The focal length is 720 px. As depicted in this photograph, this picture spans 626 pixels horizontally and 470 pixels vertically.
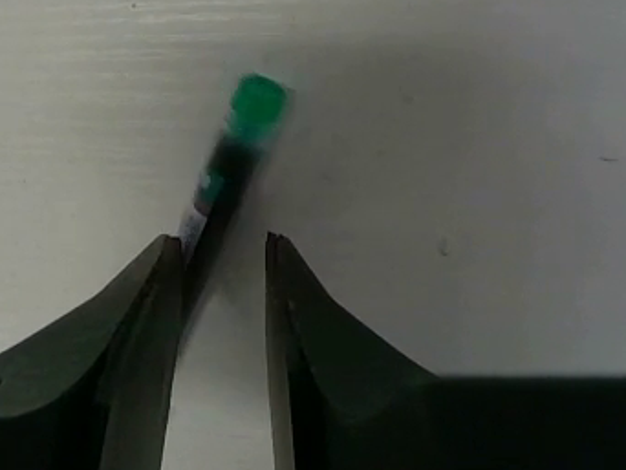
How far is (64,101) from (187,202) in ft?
0.107

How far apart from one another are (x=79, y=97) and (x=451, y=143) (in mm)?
73

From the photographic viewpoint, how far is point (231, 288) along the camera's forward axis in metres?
0.164

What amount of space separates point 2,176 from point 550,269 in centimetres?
11.8

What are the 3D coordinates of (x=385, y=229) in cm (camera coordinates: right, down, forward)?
(1.5, -0.1, 15.2)

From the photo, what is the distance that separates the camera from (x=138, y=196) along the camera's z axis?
15.1cm

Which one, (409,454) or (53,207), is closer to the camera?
(409,454)

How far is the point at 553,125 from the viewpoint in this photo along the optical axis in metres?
0.135

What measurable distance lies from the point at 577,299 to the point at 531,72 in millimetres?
55

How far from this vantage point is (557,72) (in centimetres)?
12.9

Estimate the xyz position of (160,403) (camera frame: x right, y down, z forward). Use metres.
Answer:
(-0.026, 0.029, 0.123)

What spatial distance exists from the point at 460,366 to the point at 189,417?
0.236ft

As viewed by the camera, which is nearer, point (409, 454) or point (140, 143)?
point (409, 454)

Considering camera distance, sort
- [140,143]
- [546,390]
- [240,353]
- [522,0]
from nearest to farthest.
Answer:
[546,390]
[522,0]
[140,143]
[240,353]

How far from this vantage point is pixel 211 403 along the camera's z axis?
18.8 cm

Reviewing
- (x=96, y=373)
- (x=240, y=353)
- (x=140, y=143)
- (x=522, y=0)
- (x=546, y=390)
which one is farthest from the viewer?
(x=240, y=353)

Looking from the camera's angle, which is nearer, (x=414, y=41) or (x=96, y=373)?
(x=96, y=373)

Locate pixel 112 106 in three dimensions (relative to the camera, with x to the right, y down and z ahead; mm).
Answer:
(-40, -25, 139)

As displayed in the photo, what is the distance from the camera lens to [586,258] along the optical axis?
0.500ft

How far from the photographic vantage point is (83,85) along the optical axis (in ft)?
0.447

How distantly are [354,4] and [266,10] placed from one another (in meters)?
0.016

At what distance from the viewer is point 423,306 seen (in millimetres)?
163

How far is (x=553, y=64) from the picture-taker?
0.420 ft
